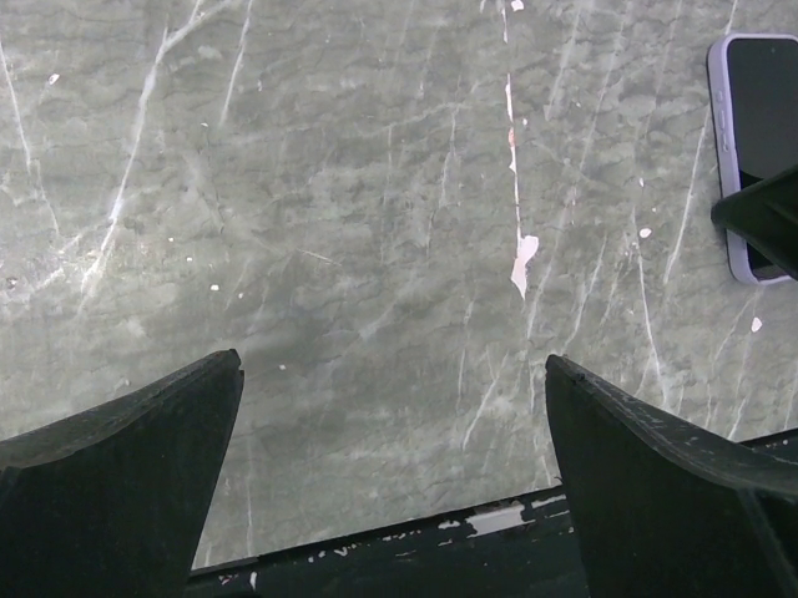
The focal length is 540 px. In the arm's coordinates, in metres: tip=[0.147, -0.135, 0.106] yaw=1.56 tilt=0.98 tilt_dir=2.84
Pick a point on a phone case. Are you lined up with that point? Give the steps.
Phone case: pixel (716, 55)
Where the gripper would land if lowered vertically: (313, 347)
Offset right in the picture ~ 0.237 m
Offset up in the picture ~ 0.174 m
Picture right, in the arm's axes = (cos(yaw), sin(yaw)) = (cos(1.56), sin(1.56)) = (0.011, 1.000)
Picture up, in the arm's axes = (-sin(yaw), cos(yaw)) = (-1.000, 0.011)
Move = offset right * picture right + offset up * picture up = 0.237 * (0.011, 1.000) + 0.174 * (-1.000, 0.011) = (-0.171, 0.239) m
Goal = tip + move = (0.147, -0.135) + (-0.171, 0.239) = (-0.024, 0.104) m
Distance to move = sqrt((-0.171)**2 + 0.239**2) = 0.294 m
Lined up (within 0.02 m)? 0.294 >= 0.02, so no
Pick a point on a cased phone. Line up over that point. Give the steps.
Cased phone: pixel (757, 62)
Where the gripper would land if lowered vertically: (313, 347)
Offset right in the picture ~ 0.265 m
Offset up in the picture ~ 0.173 m
Picture right, in the arm's axes = (cos(yaw), sin(yaw)) = (cos(1.56), sin(1.56)) = (0.011, 1.000)
Picture up, in the arm's axes = (-sin(yaw), cos(yaw)) = (-1.000, 0.011)
Move = offset right * picture right + offset up * picture up = 0.265 * (0.011, 1.000) + 0.173 * (-1.000, 0.011) = (-0.170, 0.267) m
Goal = tip + move = (0.147, -0.135) + (-0.170, 0.267) = (-0.023, 0.132) m
Distance to move = sqrt((-0.170)**2 + 0.267**2) = 0.317 m
Lined up before moving (within 0.02 m)? 0.317 >= 0.02, so no
